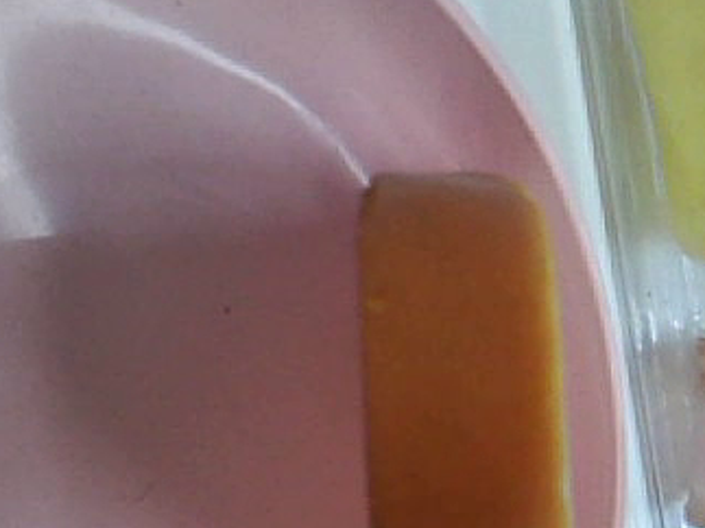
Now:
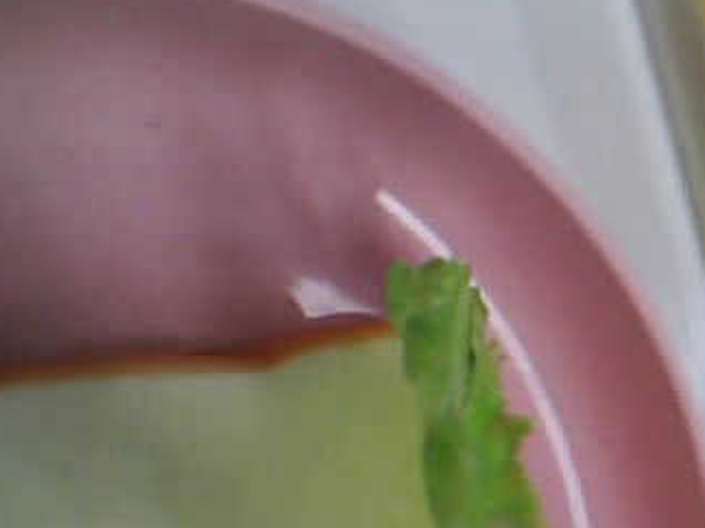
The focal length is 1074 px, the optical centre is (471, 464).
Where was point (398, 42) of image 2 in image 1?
out of view
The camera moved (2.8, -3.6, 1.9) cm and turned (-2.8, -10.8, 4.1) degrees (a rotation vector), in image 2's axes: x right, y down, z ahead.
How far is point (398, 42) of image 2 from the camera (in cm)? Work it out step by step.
Match in image 1: out of view, so can't triangulate
Depth ~ 19.8 cm
